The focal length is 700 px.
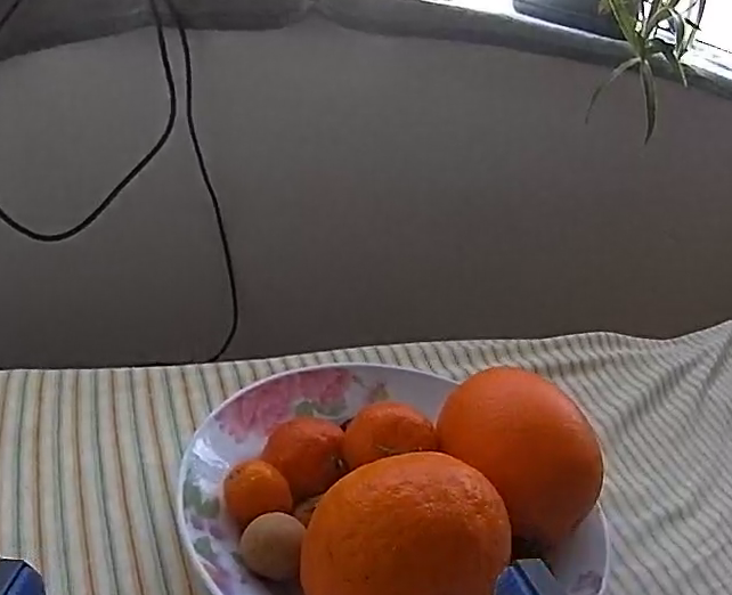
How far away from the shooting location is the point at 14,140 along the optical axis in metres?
0.451

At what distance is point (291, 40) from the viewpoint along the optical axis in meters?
0.495

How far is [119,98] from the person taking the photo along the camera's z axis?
0.466 meters

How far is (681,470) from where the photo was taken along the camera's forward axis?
37.0cm

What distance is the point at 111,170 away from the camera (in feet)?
1.611

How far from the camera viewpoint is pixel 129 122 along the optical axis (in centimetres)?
47.8

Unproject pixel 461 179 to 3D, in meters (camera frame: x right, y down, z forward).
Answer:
(0.084, -0.103, 0.603)

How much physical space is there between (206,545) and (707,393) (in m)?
0.361

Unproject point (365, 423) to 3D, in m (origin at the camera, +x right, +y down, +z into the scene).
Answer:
(0.000, 0.049, 0.270)

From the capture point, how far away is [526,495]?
246 mm

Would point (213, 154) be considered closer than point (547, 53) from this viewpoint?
Yes

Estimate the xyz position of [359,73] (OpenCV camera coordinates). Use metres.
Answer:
(-0.002, -0.174, 0.526)

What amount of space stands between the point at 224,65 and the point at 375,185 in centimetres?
16.1

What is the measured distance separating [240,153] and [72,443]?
290 millimetres

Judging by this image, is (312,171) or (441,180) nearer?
(312,171)

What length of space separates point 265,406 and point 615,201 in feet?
1.620

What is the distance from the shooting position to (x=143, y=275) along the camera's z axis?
0.543 metres

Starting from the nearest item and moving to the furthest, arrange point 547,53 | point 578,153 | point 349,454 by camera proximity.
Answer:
1. point 349,454
2. point 547,53
3. point 578,153

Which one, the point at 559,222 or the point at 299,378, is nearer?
the point at 299,378

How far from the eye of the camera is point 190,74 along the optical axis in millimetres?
477

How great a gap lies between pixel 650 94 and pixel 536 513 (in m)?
0.363

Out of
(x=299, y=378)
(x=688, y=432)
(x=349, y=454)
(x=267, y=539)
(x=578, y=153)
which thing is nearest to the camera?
(x=267, y=539)

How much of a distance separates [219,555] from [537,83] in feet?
1.609
